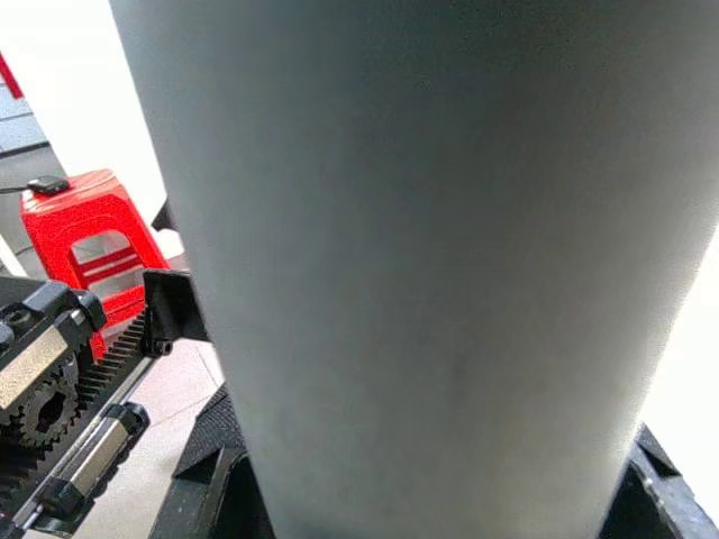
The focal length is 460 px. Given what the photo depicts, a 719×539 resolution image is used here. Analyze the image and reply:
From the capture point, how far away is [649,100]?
34mm

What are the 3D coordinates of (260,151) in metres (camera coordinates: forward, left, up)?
(0.039, 0.008, 0.010)

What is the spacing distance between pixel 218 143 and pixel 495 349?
3.2 centimetres

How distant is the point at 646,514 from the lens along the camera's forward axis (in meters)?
0.061

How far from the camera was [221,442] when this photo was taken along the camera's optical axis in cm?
6.6

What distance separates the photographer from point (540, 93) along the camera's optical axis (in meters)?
0.033

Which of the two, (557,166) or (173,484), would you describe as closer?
(557,166)

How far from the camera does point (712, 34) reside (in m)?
0.032

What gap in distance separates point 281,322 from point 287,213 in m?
0.012

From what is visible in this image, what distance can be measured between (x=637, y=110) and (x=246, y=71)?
0.030m

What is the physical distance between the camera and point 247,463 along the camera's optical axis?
6.5cm

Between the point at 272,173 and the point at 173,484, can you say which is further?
the point at 173,484

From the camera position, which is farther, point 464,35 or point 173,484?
point 173,484

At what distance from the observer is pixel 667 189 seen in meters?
0.038

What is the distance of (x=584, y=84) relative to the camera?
0.033m

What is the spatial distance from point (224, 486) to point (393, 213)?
0.046 m

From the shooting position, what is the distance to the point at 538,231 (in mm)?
38

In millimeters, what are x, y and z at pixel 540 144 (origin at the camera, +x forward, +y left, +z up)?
(35, -14, 9)

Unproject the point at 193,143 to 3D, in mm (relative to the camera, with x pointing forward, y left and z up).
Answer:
(42, 15, 11)
